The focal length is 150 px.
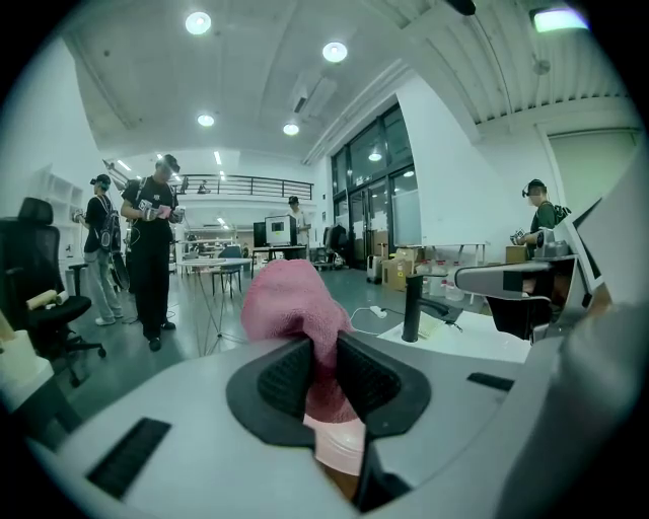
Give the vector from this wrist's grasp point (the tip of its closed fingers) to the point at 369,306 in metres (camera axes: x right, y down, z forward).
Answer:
(0.599, 0.574, 1.735)

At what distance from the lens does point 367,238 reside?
4188mm

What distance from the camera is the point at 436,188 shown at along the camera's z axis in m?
2.26

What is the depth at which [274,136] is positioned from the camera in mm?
4431

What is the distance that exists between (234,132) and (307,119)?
7.950 ft

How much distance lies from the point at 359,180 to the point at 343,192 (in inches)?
31.62

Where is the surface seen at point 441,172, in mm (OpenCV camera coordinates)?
(2133, -1503, 2120)

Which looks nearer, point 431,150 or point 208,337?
point 208,337

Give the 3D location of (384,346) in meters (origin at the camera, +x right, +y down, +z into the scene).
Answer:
(0.036, 0.051, 0.077)

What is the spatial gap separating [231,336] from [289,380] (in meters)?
1.46

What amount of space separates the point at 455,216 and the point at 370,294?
1946mm

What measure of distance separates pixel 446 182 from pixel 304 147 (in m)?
5.22

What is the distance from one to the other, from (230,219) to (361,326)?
501.5 centimetres

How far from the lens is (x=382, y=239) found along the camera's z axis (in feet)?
12.37

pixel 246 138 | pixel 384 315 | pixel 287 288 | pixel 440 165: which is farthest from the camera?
pixel 246 138

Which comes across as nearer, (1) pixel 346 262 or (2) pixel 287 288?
(2) pixel 287 288

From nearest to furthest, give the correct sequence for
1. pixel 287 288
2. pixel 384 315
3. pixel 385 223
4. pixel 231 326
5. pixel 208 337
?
pixel 287 288 → pixel 208 337 → pixel 231 326 → pixel 384 315 → pixel 385 223

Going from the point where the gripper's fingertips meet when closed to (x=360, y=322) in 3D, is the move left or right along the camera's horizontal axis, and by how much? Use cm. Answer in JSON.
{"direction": "right", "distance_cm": 38.7}

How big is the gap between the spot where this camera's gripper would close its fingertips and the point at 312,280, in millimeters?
39

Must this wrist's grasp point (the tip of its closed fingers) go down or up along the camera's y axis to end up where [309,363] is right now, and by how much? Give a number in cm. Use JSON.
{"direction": "down", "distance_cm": 2.0}

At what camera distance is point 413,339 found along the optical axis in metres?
0.34

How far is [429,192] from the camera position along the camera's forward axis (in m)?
2.40

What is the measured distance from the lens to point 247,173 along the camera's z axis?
15.601 ft

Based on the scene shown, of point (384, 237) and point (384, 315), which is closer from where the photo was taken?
point (384, 315)

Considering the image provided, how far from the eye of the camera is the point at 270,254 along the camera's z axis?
226.7 cm

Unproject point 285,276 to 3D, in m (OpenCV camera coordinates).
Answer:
(-0.028, 0.015, 0.117)

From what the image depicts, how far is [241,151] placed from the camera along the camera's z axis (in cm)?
456.8
